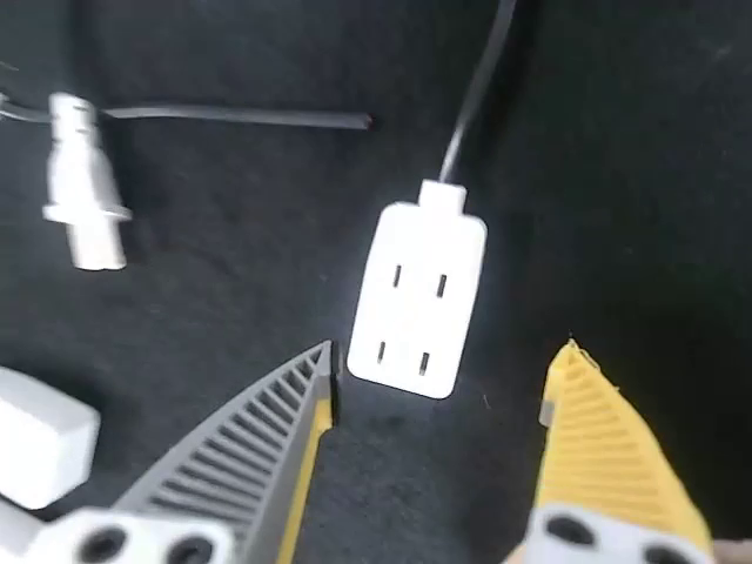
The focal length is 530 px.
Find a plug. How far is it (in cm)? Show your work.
Position in the image: (418, 290)
Endpoints: (395, 387), (444, 184)
Apparent size = √((444 - 395)² + (387 - 184)²) = 209 px
True size ≈ 5.5 cm
Distance from the camera = focal length × true size / apparent size = 530 × 5.5 / 209 = 13.9 cm
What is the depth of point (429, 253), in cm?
13.7
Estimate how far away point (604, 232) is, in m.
0.15
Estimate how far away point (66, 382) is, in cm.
18.6
